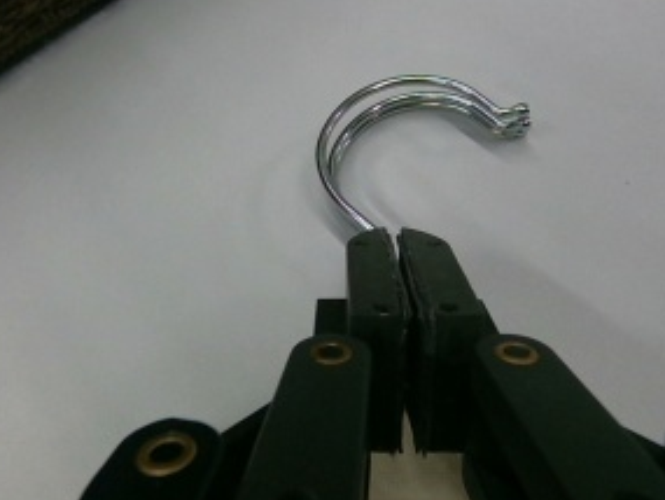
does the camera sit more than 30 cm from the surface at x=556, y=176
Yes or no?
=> no
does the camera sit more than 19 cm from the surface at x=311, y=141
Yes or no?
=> no
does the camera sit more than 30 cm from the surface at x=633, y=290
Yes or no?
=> no
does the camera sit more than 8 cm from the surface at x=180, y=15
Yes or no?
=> yes
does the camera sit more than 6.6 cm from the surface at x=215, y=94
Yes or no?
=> yes
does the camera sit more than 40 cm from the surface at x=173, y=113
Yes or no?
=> no
